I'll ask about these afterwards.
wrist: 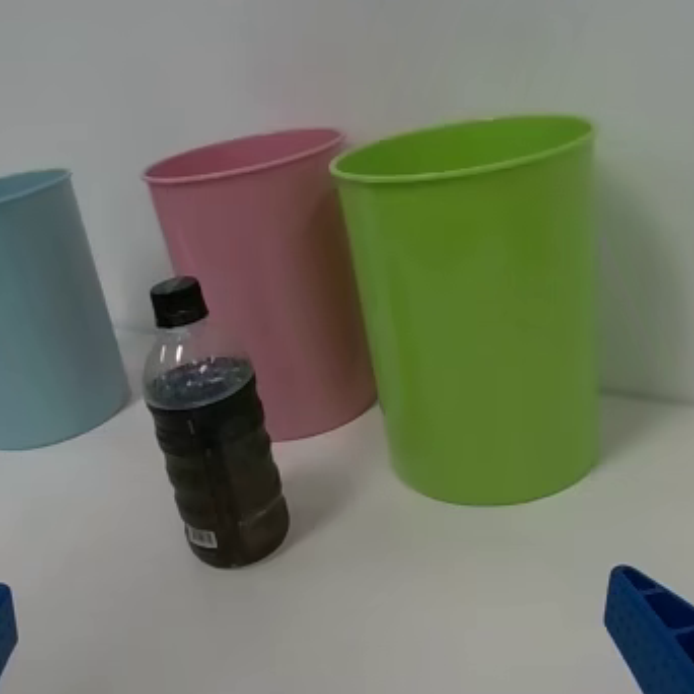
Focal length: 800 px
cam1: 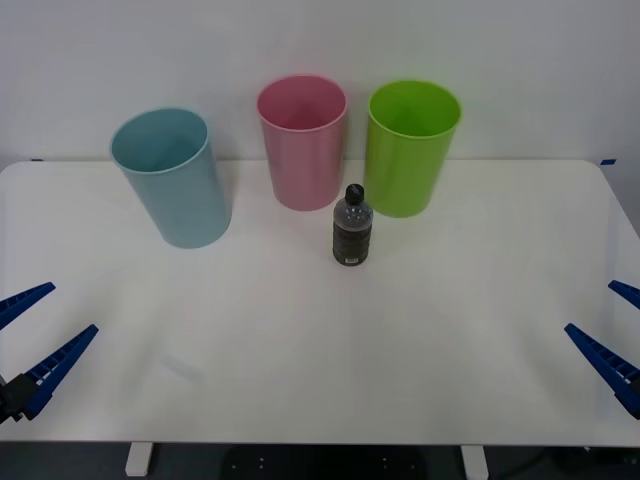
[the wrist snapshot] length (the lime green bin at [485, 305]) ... 267 mm.
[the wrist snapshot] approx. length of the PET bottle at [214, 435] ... 184 mm.
